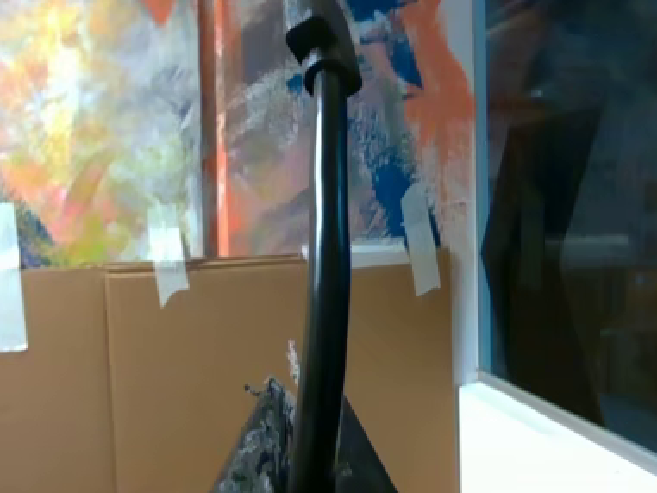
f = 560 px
Operator: Find the distance between the point at (38, 193) and the camera. [cm]
Robot: About 85.3 cm.
Operator: In three-dimensional space, how far apart are the point at (523, 281) and the point at (45, 31) in cm?
Robot: About 87.5 cm.
Operator: Tell me the distance between the camera and the point at (523, 281). [cm]
Robot: About 95.9 cm.
